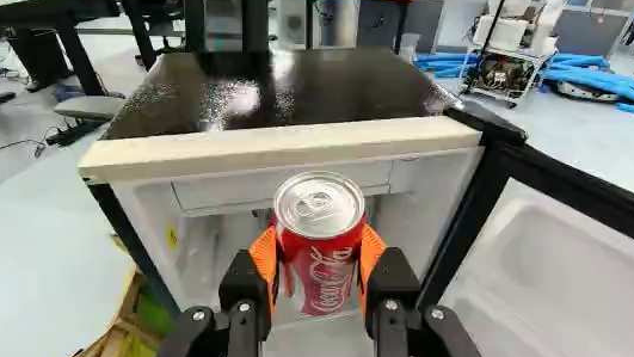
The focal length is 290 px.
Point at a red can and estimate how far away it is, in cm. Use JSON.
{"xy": [319, 205], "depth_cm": 18.0}
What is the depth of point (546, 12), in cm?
207.6
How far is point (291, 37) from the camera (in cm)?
327.7
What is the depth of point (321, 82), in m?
0.458
